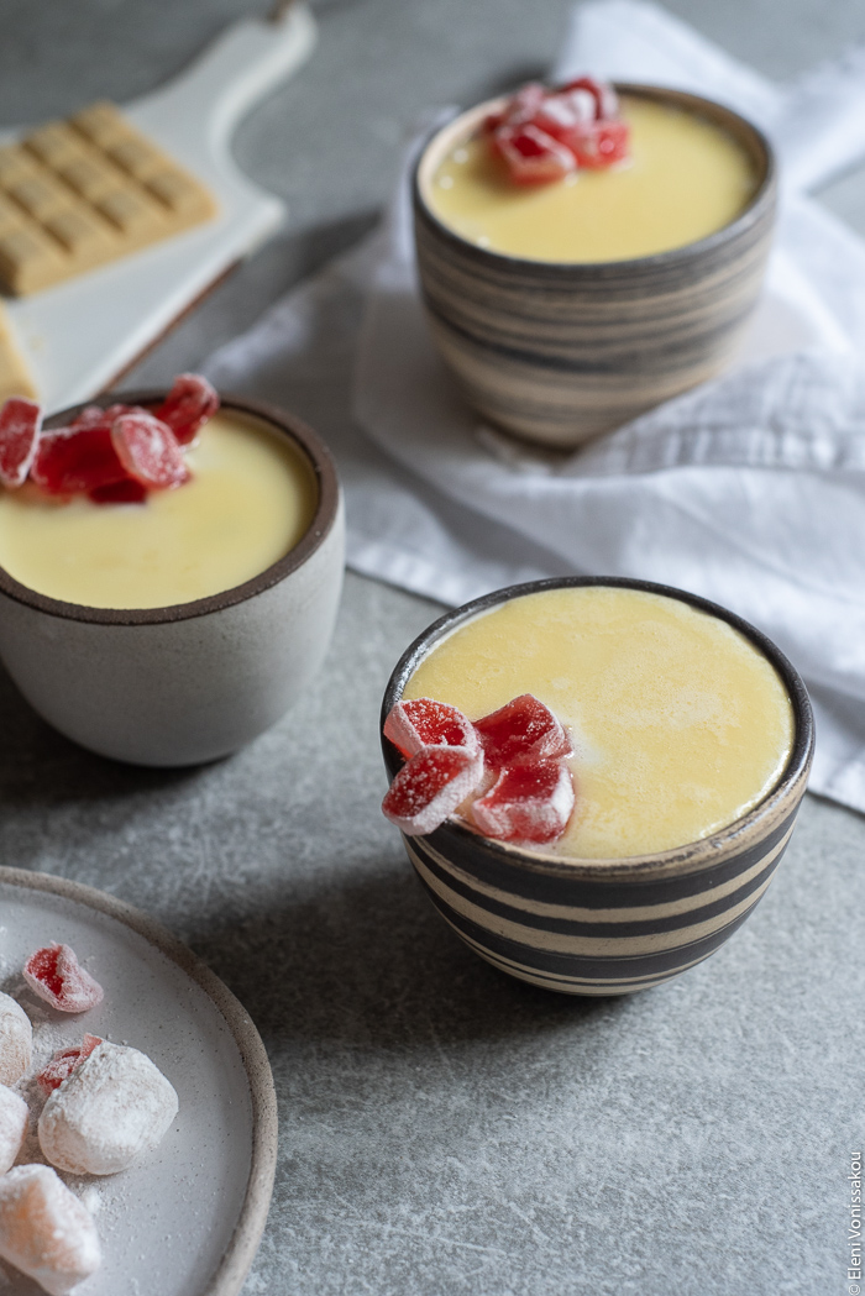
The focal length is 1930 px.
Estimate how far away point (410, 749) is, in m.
0.403
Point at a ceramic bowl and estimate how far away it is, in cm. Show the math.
Pixel: (603, 896)
Opposite edges: (428, 892), (790, 825)
Apparent size = sqrt((790 - 428)**2 + (892 - 825)**2) = 368 px
Real size ~ 7.6 cm
Distance = focal length * real size / apparent size = 1930 * 7.6 / 368 = 39.9 cm
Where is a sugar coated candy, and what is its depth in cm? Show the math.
Pixel: (106, 1112)
Opposite edges: (50, 1160), (160, 1070)
Apparent size = sqrt((160 - 50)**2 + (1160 - 1070)**2) = 142 px
Real size ~ 2.9 cm
Distance = focal length * real size / apparent size = 1930 * 2.9 / 142 = 39.4 cm
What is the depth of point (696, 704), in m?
0.420
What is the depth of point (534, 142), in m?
0.583
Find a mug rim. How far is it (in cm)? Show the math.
Pixel: (622, 864)
Opposite edges: (384, 696), (805, 782)
Apparent size = sqrt((805 - 384)**2 + (782 - 696)**2) = 430 px
Real size ~ 8.7 cm
Distance = focal length * real size / apparent size = 1930 * 8.7 / 430 = 39.0 cm
